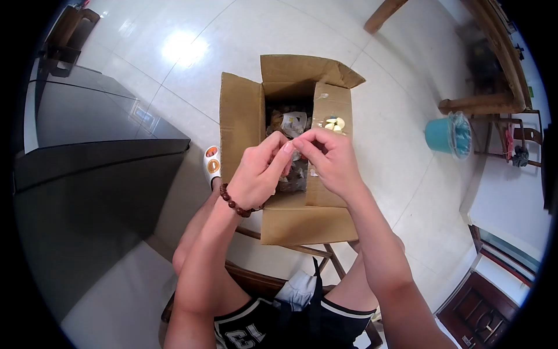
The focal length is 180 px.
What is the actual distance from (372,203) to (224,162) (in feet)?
1.029

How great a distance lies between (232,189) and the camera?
0.855 ft

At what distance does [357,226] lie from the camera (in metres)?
0.280

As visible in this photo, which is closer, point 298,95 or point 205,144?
point 298,95

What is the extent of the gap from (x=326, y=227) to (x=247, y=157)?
314mm

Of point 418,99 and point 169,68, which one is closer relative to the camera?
point 169,68

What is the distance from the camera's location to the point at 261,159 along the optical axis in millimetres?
253

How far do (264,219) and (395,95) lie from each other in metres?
0.966

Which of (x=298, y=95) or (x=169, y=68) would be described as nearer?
(x=298, y=95)

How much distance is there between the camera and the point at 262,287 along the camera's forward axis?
0.422m

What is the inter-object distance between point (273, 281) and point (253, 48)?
0.982 metres

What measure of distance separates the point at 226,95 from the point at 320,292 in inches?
23.40

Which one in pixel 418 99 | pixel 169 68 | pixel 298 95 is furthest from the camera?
pixel 418 99

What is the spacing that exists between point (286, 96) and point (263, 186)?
0.430 meters

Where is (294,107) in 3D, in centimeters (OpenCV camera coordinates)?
(4.1, -23.2, 63.3)

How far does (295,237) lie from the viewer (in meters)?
0.429

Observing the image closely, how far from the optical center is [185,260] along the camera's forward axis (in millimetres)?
243

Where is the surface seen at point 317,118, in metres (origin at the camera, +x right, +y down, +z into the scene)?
(0.091, -0.140, 0.458)

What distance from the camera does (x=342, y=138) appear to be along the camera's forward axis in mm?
245

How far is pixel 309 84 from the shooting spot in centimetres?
50.2

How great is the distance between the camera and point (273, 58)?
0.350 meters

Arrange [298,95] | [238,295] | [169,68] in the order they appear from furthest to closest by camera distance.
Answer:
1. [169,68]
2. [298,95]
3. [238,295]

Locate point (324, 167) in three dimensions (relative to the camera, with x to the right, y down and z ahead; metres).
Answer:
(0.060, -0.005, 0.256)
